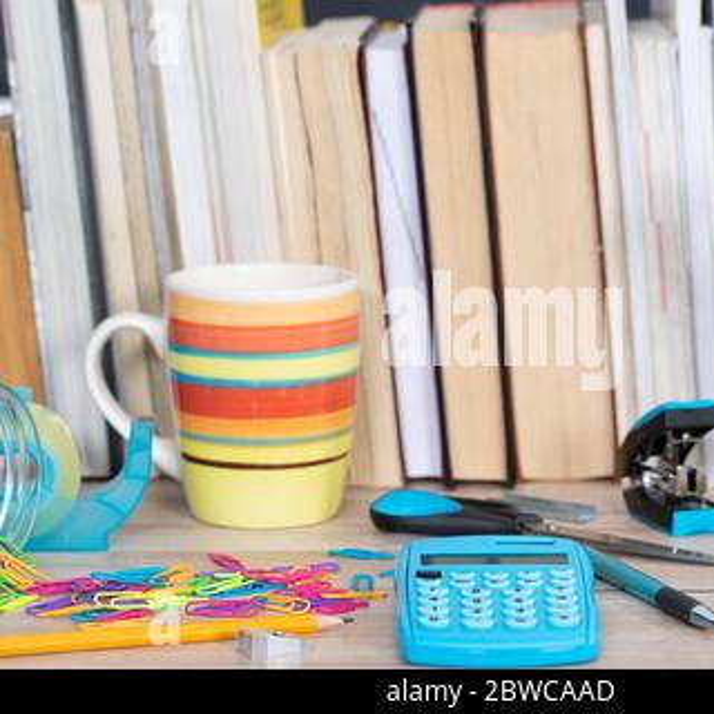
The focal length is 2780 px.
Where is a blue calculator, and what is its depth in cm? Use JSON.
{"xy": [496, 603], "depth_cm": 99.9}
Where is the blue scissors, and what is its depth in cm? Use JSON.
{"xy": [509, 523], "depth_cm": 110.5}
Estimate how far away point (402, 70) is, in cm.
115.1
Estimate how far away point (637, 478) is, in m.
1.136
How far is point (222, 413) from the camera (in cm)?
111.3
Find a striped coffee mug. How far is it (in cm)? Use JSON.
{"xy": [253, 389], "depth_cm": 110.5}
